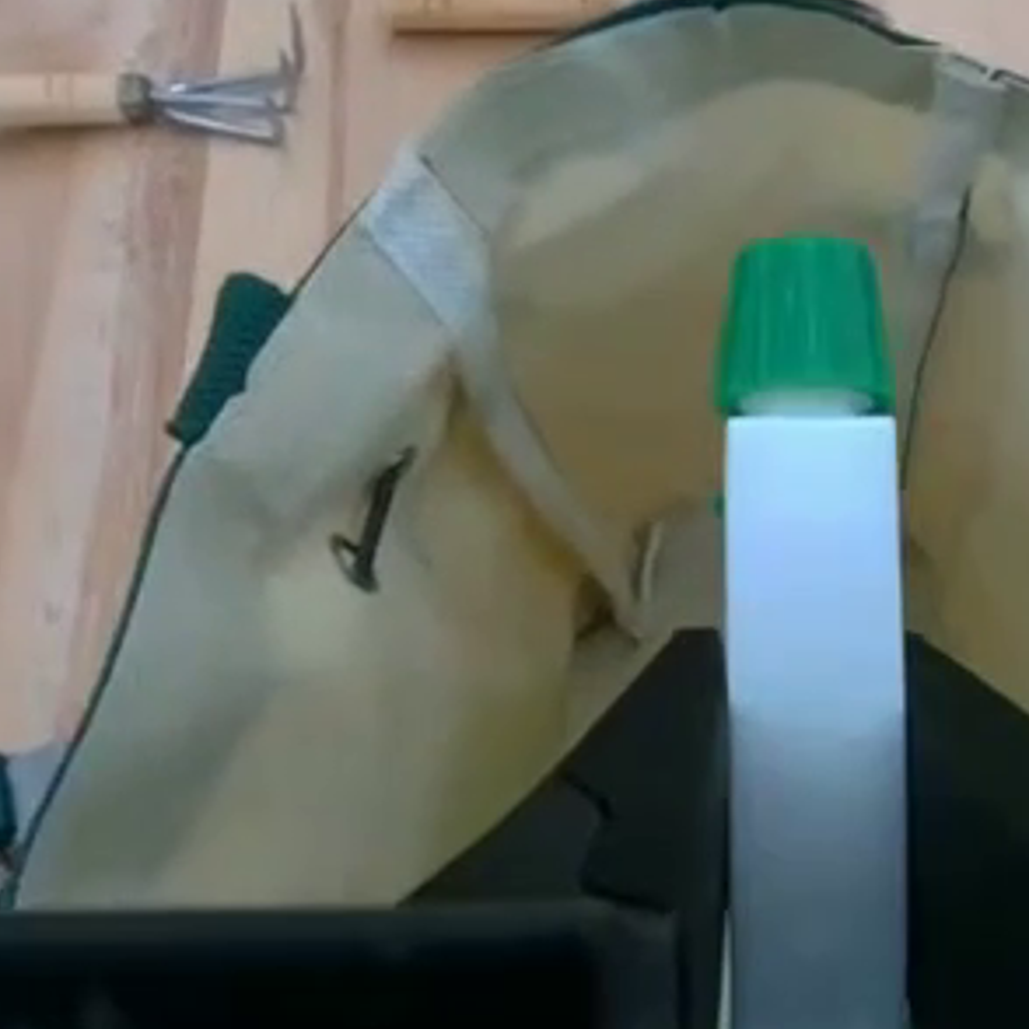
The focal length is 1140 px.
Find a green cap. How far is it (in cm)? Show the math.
Location: (803, 327)
Endpoints: (721, 328), (882, 324)
Size in the image = sqrt((882 - 721)^2 + (328 - 324)^2) = 161 px
True size: about 1.4 cm
Distance = focal length * true size / size in the image = 1140 * 1.4 / 161 = 9.9 cm
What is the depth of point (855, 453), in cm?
8.9
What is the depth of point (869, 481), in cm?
8.9
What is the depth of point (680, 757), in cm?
7.7
